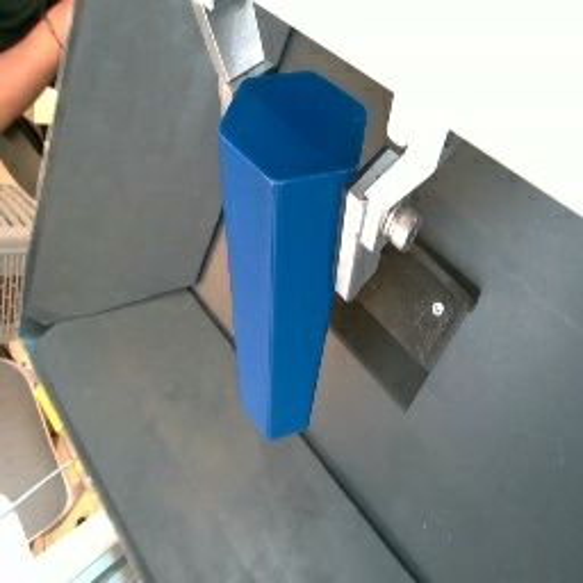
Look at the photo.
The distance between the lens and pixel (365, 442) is 40 centimetres.
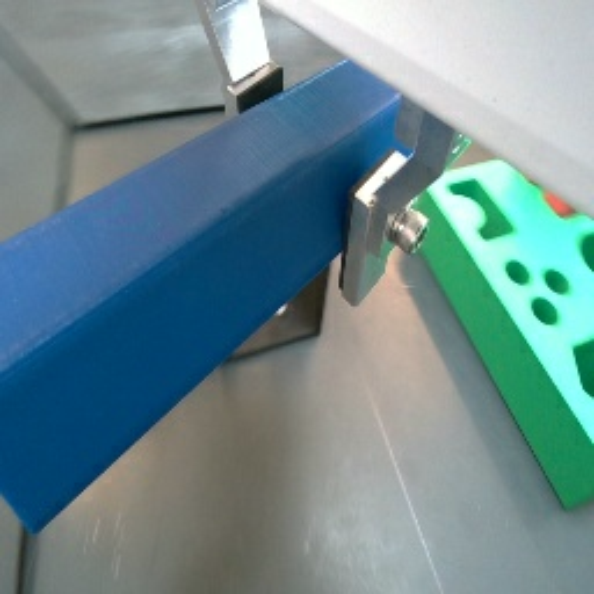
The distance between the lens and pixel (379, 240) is 11 centimetres.
